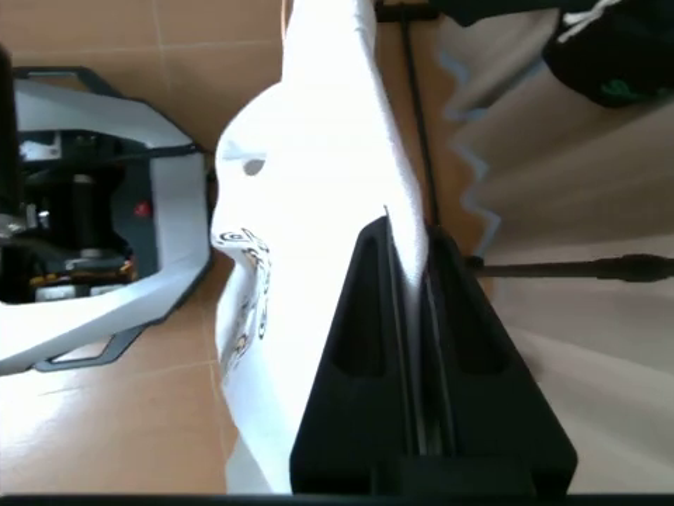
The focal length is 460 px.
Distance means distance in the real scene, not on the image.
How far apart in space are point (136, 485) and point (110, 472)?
71mm

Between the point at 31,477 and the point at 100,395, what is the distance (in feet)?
0.784

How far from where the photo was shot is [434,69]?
1.332m

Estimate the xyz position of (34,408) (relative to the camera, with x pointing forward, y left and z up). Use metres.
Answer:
(1.126, 0.724, -0.373)

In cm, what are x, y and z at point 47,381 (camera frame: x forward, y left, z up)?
(113.1, 69.7, -31.1)

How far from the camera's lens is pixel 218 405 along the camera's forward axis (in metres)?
1.180

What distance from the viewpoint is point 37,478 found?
112.1cm

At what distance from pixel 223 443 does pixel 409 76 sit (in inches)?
45.05

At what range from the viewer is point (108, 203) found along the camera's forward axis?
99.3cm

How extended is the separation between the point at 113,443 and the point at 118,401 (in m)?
0.103

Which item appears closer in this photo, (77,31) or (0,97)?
(0,97)

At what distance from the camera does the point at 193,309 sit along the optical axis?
1.179 meters

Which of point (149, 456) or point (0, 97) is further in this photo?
point (149, 456)

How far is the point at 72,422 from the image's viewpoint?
113.5 cm

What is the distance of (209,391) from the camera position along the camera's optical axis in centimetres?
117.7

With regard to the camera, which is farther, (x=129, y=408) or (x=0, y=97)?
(x=129, y=408)

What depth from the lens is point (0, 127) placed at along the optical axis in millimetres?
392

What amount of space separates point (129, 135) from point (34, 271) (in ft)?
1.097

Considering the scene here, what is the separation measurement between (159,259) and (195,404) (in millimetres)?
425

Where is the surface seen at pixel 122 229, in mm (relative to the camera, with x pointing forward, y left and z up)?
(981, 448, 48)

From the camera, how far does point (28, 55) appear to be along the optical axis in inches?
45.45
